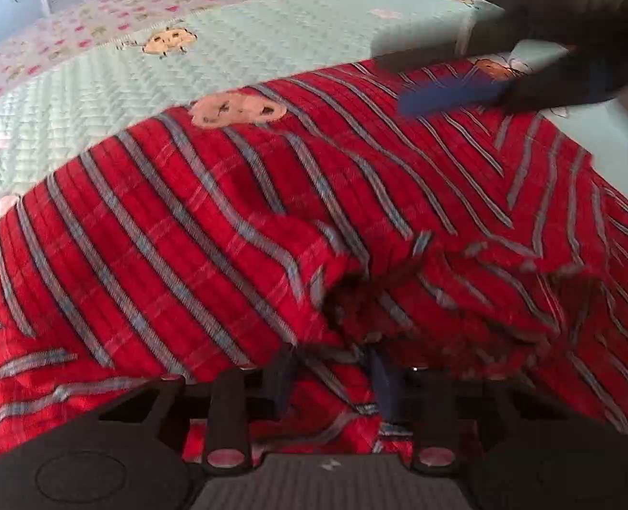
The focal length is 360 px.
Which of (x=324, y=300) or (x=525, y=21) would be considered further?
(x=324, y=300)

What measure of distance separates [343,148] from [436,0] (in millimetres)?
536

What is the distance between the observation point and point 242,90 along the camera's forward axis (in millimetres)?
216

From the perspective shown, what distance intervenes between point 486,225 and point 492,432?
0.140 m

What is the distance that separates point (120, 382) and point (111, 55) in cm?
40.6

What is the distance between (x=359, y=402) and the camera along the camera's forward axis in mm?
130

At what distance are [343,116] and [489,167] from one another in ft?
0.327

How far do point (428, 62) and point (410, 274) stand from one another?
9.6 cm

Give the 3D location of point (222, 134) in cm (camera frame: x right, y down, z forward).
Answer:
(-5.0, -6.5, 17.9)

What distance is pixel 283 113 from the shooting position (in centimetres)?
20.2

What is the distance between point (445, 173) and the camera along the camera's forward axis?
0.197 metres

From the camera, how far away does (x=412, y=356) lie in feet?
0.469

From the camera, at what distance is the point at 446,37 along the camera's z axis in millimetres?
99

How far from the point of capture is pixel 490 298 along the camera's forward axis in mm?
156

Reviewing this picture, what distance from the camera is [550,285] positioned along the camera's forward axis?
0.160m

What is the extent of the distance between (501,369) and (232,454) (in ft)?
0.415

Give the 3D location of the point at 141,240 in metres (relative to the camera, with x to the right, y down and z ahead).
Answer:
(-0.082, -0.008, 0.156)

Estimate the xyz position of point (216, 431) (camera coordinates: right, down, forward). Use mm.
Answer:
(-21, 38, 68)

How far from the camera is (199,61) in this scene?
1.032 feet

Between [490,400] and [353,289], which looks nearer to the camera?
[490,400]

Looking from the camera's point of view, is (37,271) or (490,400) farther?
(37,271)
